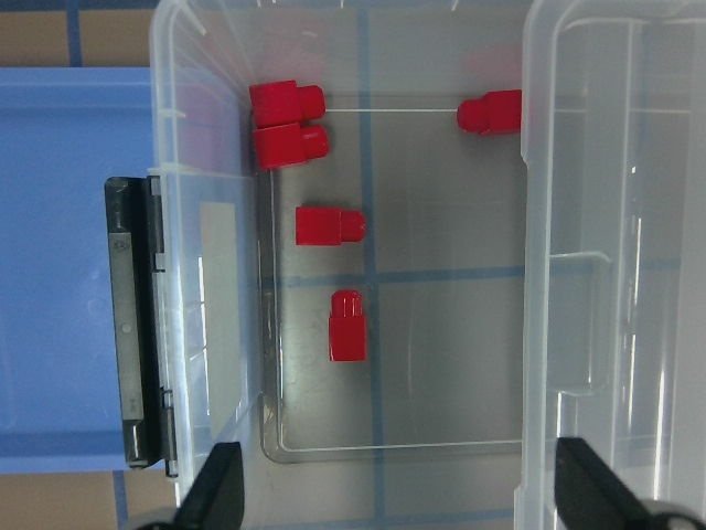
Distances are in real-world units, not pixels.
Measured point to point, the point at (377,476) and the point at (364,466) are 16 millimeters apart.
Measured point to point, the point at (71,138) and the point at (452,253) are 342 millimeters apart.
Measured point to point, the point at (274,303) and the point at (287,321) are 21 millimeters apart.
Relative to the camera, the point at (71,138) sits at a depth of 427 millimeters.
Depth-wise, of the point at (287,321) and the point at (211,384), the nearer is the point at (211,384).
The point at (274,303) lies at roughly 454 millimeters from the camera.
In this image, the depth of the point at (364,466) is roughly 477 millimeters.
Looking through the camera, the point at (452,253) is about 460 millimeters away.
